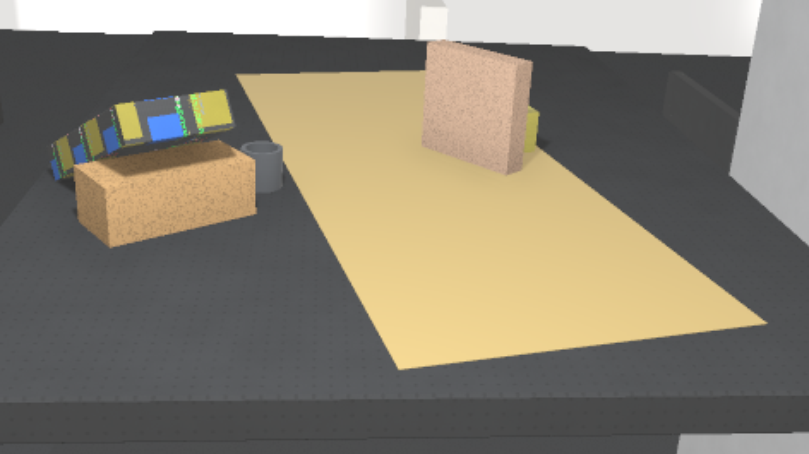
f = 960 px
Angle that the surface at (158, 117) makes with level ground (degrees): 63
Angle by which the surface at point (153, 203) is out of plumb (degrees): 0
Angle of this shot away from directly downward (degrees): 67
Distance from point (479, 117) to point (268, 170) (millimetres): 204
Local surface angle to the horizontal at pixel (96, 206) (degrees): 90
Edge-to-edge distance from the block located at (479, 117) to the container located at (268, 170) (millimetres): 170
